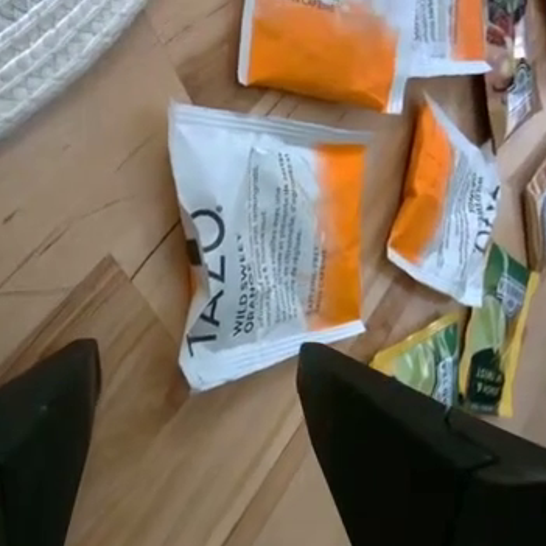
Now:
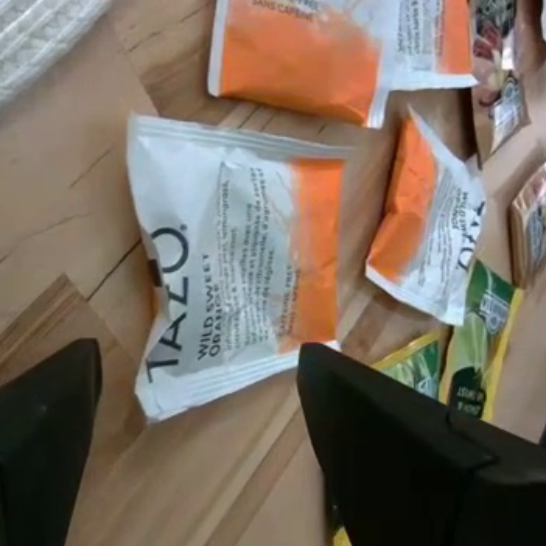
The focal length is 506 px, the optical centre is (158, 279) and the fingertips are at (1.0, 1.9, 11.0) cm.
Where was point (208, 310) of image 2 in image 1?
[242, 288]
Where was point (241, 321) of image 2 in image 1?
[272, 299]
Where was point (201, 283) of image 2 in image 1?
[236, 262]
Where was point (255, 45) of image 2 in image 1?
[281, 36]
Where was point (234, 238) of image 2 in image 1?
[264, 221]
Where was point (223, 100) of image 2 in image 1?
[251, 88]
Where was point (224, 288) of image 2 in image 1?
[256, 268]
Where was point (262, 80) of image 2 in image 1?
[287, 69]
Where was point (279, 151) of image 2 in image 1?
[305, 137]
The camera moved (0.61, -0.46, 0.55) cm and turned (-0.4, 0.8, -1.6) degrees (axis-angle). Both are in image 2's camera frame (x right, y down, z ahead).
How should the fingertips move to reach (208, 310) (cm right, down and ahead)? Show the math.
In image 1: (242, 288)
Lens distortion: small
Corrected for the turn = (242, 288) rotated by (0.4, -0.8, 1.6) degrees = (235, 287)
Shift in x = 235 - 208 = 27 px
Pixels from centre = 235 - 158 = 77 px
Depth = (focal length * move right - pixels from centre * move ahead) / shift = (506 * 0.61 - 77 * 0.55) / 27 = (308.66 - 42.35) / 27 = 266.31 / 27 = 9.9 cm
Right of the camera = (x - centre x) * depth / focal length = (208 - 158) * 9.9 / 506 = 1.0 cm
Down from the camera = (y - centre y) * depth / focal length = (310 - 279) * 9.9 / 506 = 0.6 cm
Offset = (right, down, depth) - fingertips = (1.0, 0.6, 9.9) - (1.0, 1.9, 11.0) = (0.0, -1.3, -1.1) cm
Would closing now pinch that exact spot? maybe
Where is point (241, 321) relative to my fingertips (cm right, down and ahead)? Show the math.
In image 1: (272, 299)
Lens distortion: small
Corrected for the turn = (272, 299) rotated by (0.4, -0.8, 1.6) degrees = (264, 298)
Shift in x = 264 - 241 = 23 px
Pixels from centre = 264 - 158 = 106 px
Depth = (focal length * move right - pixels from centre * move ahead) / shift = (506 * 0.61 - 106 * 0.55) / 23 = (308.66 - 58.3) / 23 = 250.36 / 23 = 10.9 cm
Right of the camera = (x - centre x) * depth / focal length = (241 - 158) * 10.9 / 506 = 1.8 cm
Down from the camera = (y - centre y) * depth / focal length = (321 - 279) * 10.9 / 506 = 0.9 cm
Offset = (right, down, depth) - fingertips = (1.8, 0.9, 10.9) - (1.0, 1.9, 11.0) = (0.8, -1.0, -0.1) cm
Would closing now pinch that exact spot? yes
